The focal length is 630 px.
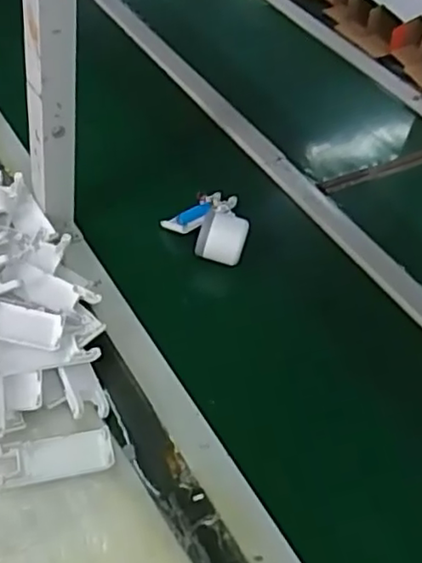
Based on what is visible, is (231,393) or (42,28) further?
(231,393)

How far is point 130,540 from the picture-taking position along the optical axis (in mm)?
536

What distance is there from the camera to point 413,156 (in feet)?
3.373

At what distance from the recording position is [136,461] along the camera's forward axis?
590 mm

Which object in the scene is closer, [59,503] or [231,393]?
[59,503]

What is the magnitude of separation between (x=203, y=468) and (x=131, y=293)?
0.942 ft

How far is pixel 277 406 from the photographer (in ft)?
2.614

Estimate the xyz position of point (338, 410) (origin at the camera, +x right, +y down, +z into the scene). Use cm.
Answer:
(14.9, 15.3, 78.0)

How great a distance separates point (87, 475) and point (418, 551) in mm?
378

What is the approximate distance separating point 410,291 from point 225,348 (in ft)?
0.770

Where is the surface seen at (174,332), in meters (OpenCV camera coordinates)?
(-0.049, 0.065, 0.817)

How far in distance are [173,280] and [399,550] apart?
0.395 metres

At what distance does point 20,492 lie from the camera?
54.1 centimetres

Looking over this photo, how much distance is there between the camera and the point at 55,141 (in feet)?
2.213

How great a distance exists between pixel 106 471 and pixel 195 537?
9.5 cm

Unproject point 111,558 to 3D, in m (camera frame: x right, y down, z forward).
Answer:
(-0.083, 0.228, 0.523)

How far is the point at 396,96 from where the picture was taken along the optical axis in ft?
3.869

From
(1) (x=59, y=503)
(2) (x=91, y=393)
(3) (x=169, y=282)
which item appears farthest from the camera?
(3) (x=169, y=282)

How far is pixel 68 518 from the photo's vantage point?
539mm

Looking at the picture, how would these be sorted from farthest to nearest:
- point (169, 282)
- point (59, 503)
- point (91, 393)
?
point (169, 282) → point (91, 393) → point (59, 503)

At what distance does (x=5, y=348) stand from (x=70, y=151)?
0.784 feet

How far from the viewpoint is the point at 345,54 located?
1.268 m
